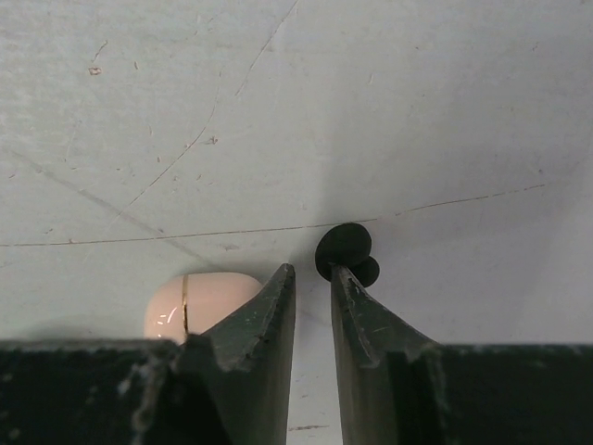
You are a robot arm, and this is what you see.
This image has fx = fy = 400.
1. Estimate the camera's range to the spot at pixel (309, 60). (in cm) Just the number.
12.0
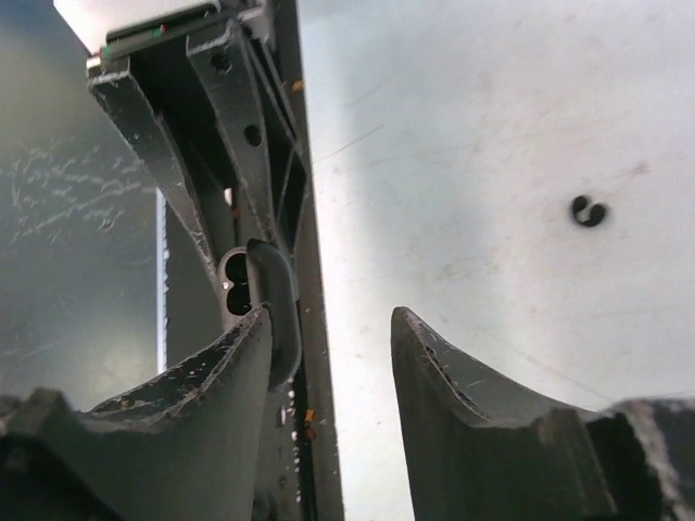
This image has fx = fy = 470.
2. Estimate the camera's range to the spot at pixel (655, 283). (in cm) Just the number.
35.3
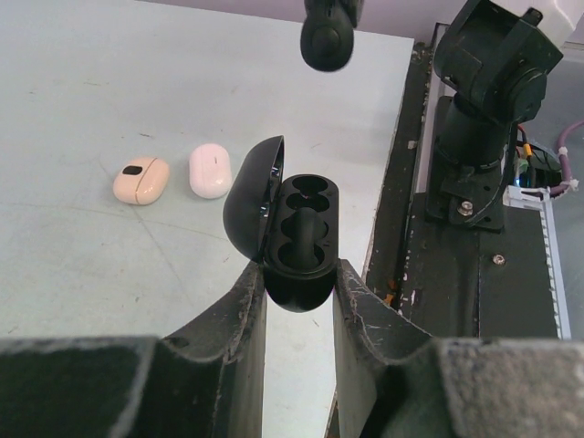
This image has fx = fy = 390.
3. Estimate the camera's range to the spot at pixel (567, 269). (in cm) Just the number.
32.0
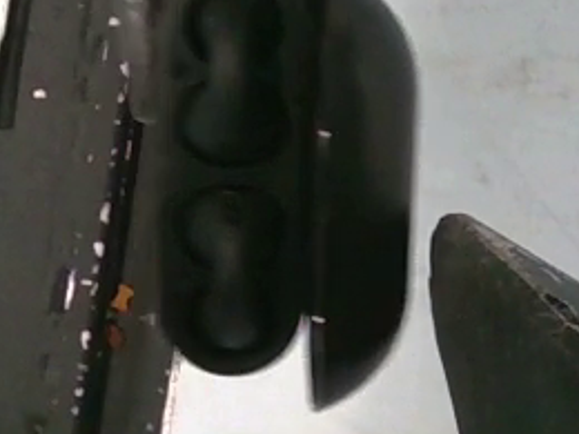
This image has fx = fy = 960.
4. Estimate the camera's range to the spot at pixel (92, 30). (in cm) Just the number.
34.5
